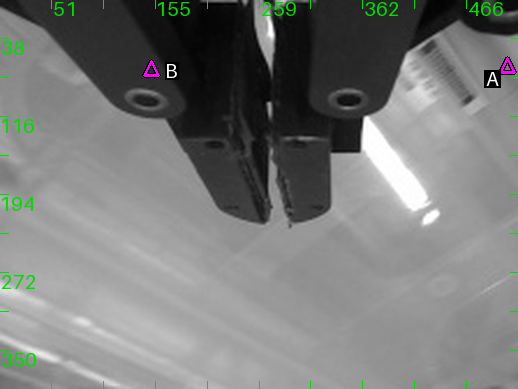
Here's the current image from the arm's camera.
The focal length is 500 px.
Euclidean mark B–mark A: 29.5 cm
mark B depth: 6.7 cm
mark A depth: 30.0 cm
